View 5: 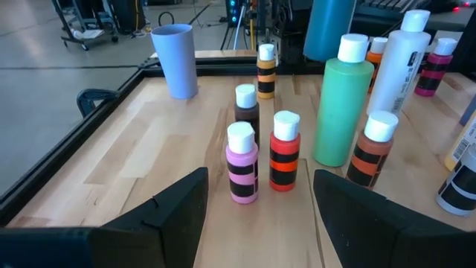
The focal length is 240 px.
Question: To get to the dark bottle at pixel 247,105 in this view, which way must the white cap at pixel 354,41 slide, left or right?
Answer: left

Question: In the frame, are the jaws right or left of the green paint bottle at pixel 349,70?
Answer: left

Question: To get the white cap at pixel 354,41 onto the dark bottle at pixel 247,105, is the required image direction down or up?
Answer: down

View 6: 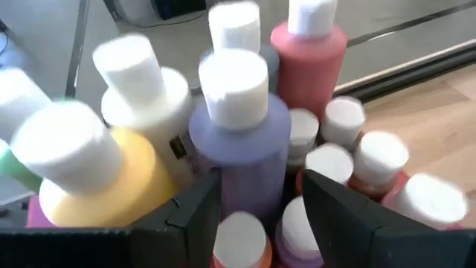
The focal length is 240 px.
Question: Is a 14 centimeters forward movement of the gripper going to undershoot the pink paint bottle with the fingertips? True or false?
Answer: false

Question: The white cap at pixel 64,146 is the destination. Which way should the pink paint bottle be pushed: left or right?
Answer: left

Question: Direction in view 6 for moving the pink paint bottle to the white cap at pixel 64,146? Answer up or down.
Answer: down

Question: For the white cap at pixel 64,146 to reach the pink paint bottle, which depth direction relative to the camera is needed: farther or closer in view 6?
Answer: farther

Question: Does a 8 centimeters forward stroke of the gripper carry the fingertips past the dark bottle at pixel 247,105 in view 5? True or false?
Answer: false

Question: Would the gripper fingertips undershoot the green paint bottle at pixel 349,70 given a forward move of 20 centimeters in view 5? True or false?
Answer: false

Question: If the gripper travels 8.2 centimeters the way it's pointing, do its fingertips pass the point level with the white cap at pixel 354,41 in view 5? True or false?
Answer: false

